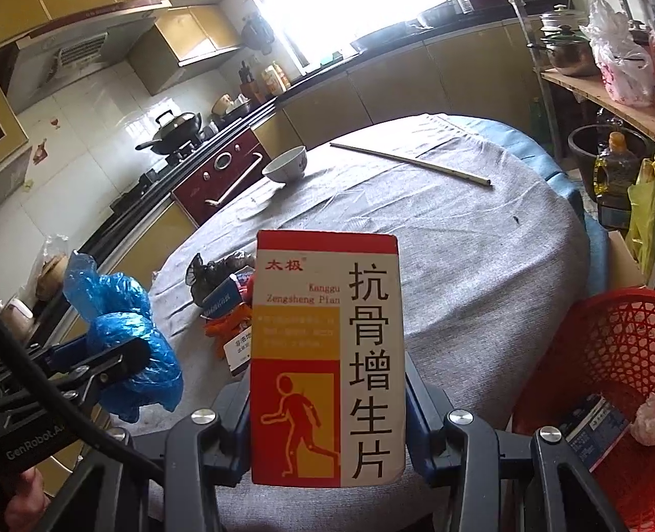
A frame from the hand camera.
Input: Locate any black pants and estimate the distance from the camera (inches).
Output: Can't see any black pants
Input: Where in the image can you see any bag?
Output: column 208, row 279
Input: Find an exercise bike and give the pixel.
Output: Not visible
